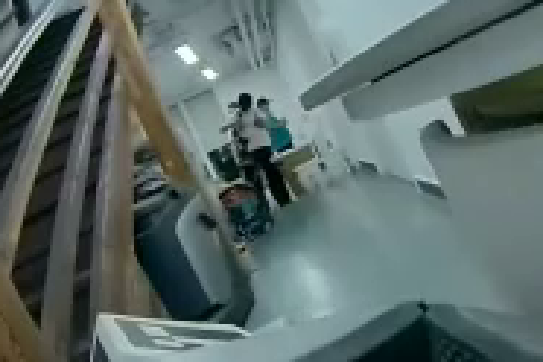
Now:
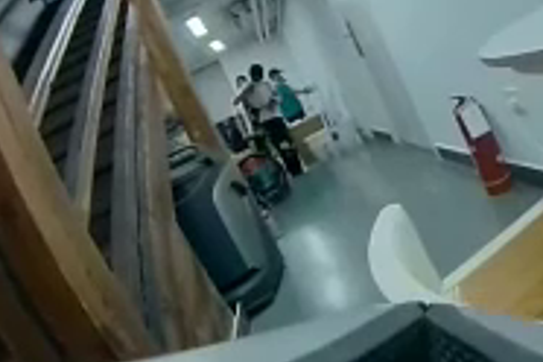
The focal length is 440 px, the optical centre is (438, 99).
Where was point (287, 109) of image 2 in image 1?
[276, 139]
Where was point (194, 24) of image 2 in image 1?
[184, 52]
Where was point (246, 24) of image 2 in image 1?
[238, 53]
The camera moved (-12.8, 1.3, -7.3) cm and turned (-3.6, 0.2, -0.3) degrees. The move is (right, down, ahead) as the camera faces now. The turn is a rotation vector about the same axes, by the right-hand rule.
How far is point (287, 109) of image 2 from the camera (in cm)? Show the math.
In image 1: (276, 139)
Lens distortion: too large to triangulate
Depth by eye ≈ 429.8 cm
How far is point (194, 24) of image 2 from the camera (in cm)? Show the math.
In image 1: (184, 52)
Lens distortion: too large to triangulate
Depth by eye ≈ 400.6 cm
